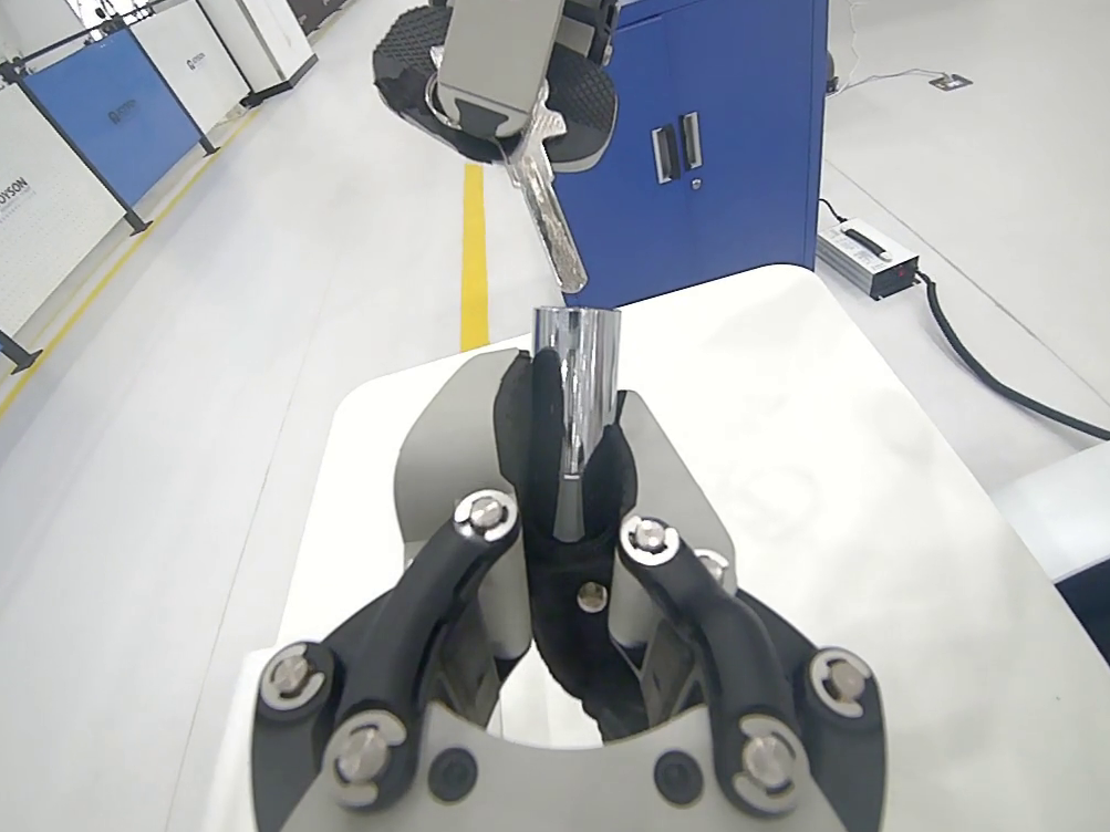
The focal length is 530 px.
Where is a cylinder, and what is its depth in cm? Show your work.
Pixel: (583, 339)
Endpoints: (567, 540), (577, 308)
Apparent span = √((577 − 567)² + (540 − 308)²) = 232 px
True span ≈ 4.7 cm
Distance from the camera = focal length × true span / apparent span = 530 × 4.7 / 232 = 10.7 cm
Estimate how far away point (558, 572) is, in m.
0.107
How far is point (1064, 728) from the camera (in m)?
0.283
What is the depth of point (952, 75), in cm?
204.3
